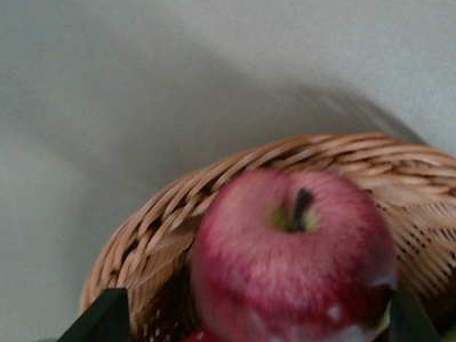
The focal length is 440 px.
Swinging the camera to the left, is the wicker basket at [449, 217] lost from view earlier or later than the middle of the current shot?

earlier

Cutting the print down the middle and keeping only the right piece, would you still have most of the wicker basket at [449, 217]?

yes

